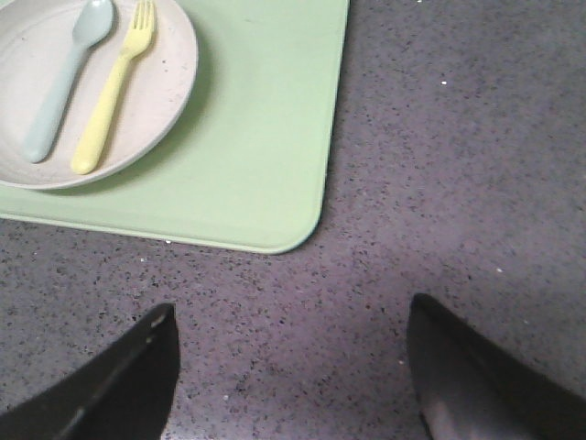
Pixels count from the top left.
> From the gripper's perspective, how far above or below its aim is the plate located at (35, 34)? (in m) Number only. Positive means up.
0.074
> What's the offset between my fingertips and the spoon located at (92, 27), per axis of my own frame? (in m) Number only. Use signs: + is right and up and forward.
(-0.169, 0.080, 0.307)
> Self-check: in my camera frame, up or down to aim at the fork located at (141, 29)?
up
